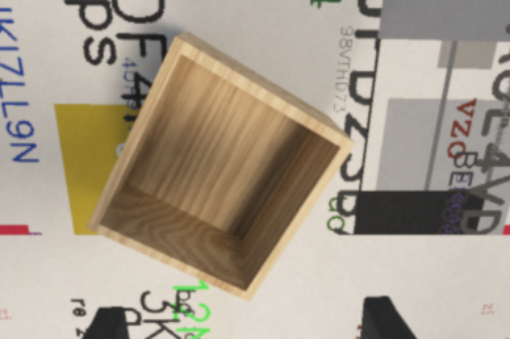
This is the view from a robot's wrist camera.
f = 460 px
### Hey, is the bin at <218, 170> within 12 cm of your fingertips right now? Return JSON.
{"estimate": false}

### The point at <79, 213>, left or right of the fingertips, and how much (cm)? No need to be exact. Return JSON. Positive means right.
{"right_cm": -11}

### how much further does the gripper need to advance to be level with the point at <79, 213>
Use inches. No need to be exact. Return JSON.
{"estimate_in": 7}

